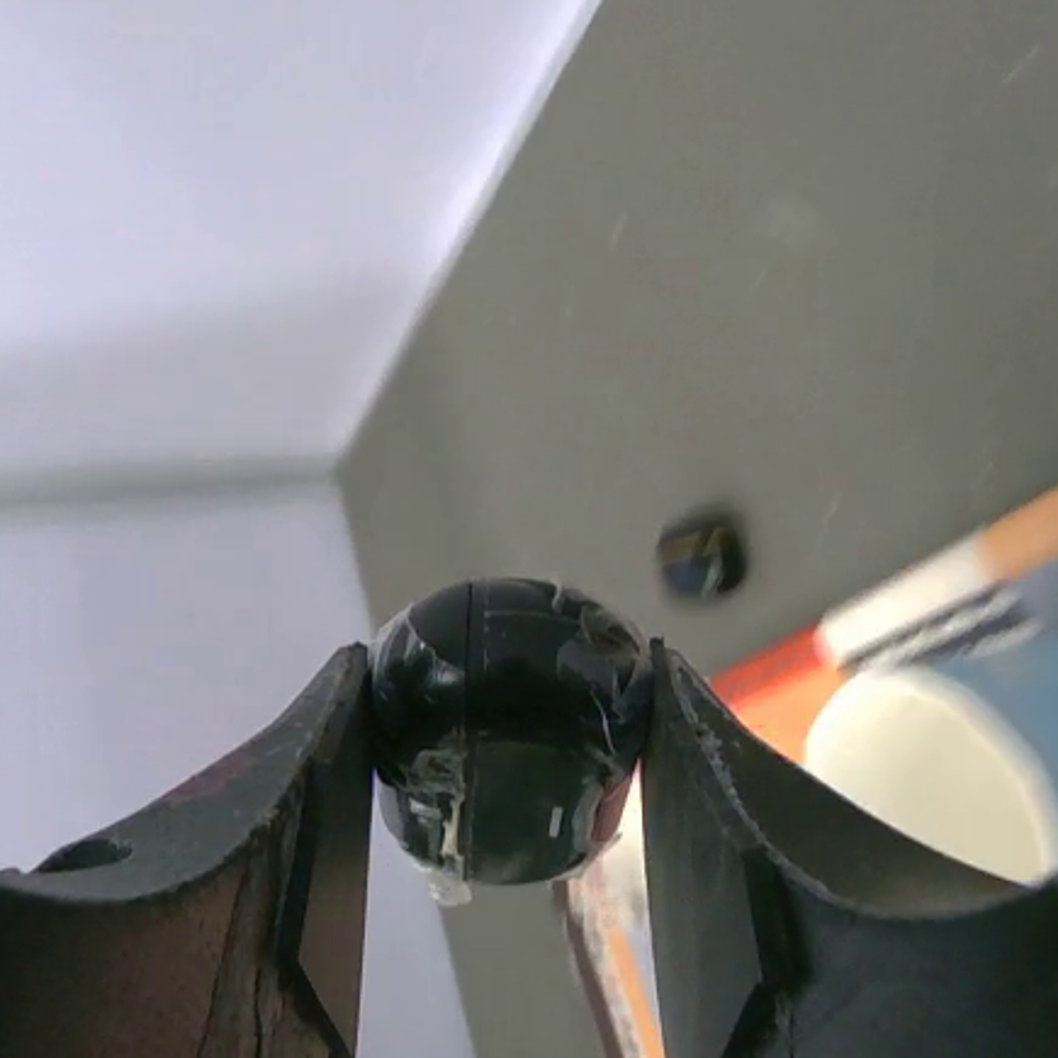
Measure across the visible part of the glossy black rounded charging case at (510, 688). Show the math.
Physical size ~ 4.4 cm
Edge pixels: (510, 580), (510, 884)
Apparent size = 884 - 580 = 304 px
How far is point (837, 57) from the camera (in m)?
0.401
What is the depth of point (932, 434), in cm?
37.8
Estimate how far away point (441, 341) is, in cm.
77.3
